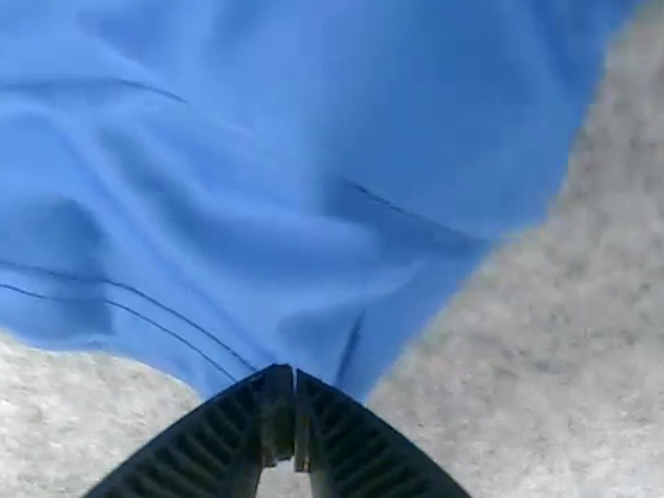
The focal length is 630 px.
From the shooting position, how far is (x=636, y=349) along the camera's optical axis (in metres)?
0.150

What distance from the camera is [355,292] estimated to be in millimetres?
147

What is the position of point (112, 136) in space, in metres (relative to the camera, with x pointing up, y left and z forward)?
(0.024, 0.046, 0.135)

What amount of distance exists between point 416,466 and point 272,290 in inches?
2.47

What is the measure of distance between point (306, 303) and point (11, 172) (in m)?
0.073

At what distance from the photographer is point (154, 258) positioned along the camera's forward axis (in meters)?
0.153

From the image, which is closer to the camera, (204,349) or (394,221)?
(394,221)

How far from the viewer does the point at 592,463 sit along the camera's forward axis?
17.7cm

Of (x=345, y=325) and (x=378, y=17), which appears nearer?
(x=378, y=17)

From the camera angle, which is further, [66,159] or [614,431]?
[614,431]

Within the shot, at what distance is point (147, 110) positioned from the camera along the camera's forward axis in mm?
132

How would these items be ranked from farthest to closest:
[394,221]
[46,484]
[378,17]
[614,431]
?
1. [46,484]
2. [614,431]
3. [394,221]
4. [378,17]

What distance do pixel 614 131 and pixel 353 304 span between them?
0.067m

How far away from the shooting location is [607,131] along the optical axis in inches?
4.75

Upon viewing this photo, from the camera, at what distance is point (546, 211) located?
13.2 centimetres

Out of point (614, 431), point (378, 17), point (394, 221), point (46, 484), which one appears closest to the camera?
point (378, 17)

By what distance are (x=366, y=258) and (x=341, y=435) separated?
0.148 ft

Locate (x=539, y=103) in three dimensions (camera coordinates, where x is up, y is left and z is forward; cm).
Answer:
(2.7, -3.8, 11.8)

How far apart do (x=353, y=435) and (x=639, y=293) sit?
7.6cm

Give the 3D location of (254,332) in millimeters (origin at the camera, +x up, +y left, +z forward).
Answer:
(-21, 20, 158)

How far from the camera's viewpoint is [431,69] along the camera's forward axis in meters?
0.117

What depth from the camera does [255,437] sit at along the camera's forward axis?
11.3cm

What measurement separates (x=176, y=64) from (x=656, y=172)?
9.6cm
